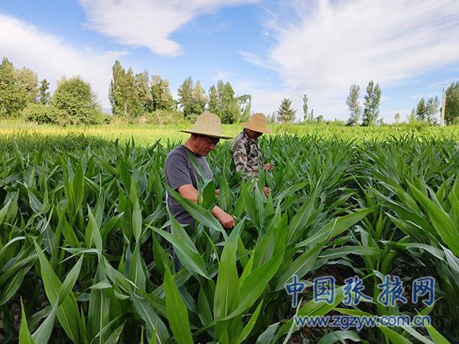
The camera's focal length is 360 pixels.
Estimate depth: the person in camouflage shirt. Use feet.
15.1ft.
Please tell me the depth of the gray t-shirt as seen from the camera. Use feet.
9.0ft.
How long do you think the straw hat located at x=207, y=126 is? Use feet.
1.3ft.
